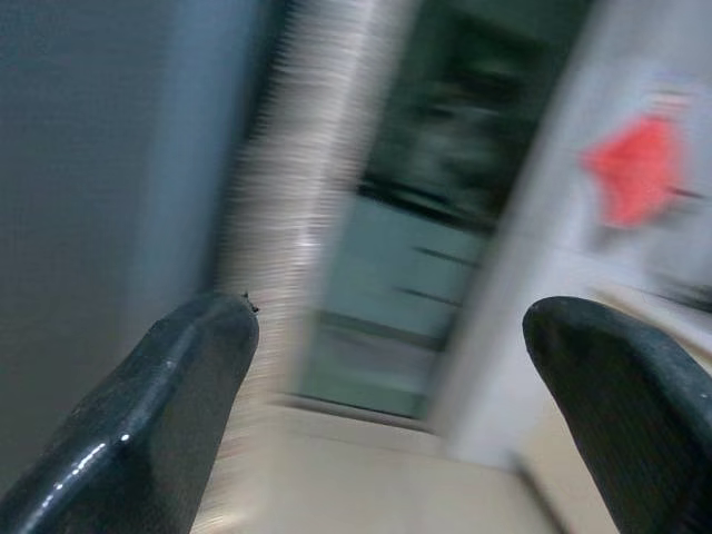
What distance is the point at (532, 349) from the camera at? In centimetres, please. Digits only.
9.9
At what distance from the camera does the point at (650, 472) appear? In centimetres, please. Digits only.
6.5
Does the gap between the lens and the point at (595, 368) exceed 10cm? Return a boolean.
false
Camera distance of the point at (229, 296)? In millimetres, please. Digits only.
93
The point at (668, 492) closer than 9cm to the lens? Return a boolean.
true
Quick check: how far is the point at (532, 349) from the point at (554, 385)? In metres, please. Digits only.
0.009
